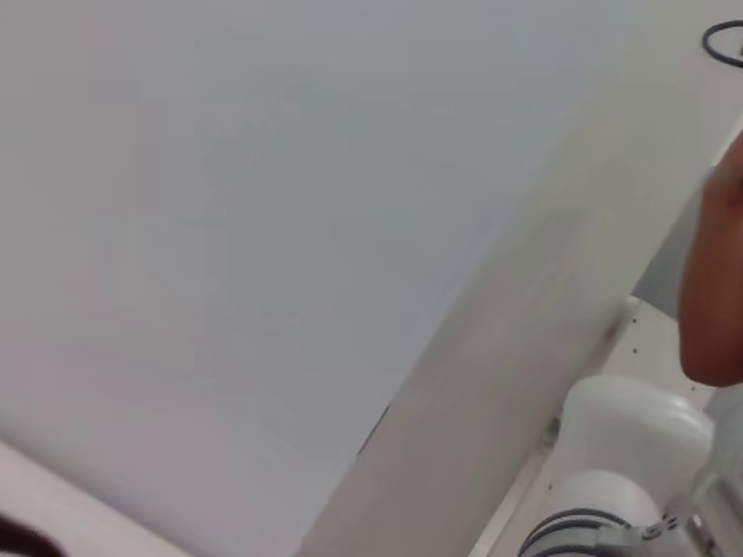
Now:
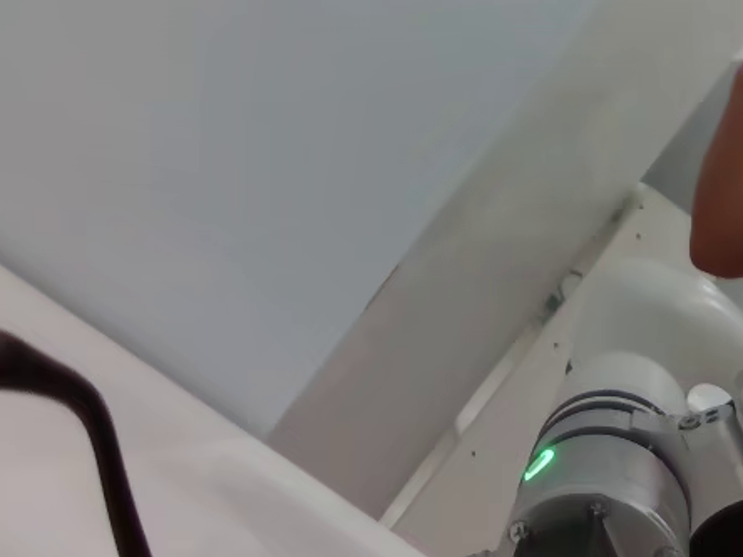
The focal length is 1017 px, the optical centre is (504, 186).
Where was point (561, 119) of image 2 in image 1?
[546, 241]
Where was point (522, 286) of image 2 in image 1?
[524, 411]
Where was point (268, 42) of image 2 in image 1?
[247, 203]
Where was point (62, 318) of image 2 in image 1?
[60, 492]
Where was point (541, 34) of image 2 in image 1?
[507, 171]
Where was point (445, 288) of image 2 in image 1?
[446, 420]
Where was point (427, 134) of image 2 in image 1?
[406, 276]
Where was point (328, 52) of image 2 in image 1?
[305, 207]
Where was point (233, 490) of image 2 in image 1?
out of view
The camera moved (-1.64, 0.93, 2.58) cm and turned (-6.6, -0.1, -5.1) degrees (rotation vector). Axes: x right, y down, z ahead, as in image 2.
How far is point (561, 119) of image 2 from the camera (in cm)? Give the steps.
Same point in image 1: (546, 241)
Lens distortion: small
Without the rotation = (546, 241) rotated by (6.6, 0.1, 5.1) degrees = (548, 127)
Disparity in x = 548 − 561 = -13 px
Pixels from centre = 548 − 504 = 44 px
Depth = (focal length × move right − pixels from centre × move ahead) / disparity = (1017 × (-1.64) − 44 × 2.58) / (-13) = (-1667.88 − 113.52) / (-13) = -1781.4 / (-13) = 137.0 cm
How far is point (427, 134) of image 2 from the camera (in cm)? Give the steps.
Same point in image 1: (406, 276)
Lens distortion: small
Without the rotation = (406, 276) rotated by (6.6, 0.1, 5.1) degrees = (406, 150)
Disparity in x = 406 − 427 = -21 px
Pixels from centre = 406 − 504 = -98 px
Depth = (focal length × move right − pixels from centre × move ahead) / disparity = (1017 × (-1.64) − (-98) × 2.58) / (-21) = (-1667.88 − (-252.84)) / (-21) = -1415.04 / (-21) = 67.4 cm
